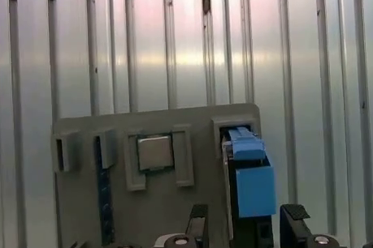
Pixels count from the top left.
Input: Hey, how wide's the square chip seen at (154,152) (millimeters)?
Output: 33mm.
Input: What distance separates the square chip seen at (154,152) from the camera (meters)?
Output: 0.313m.
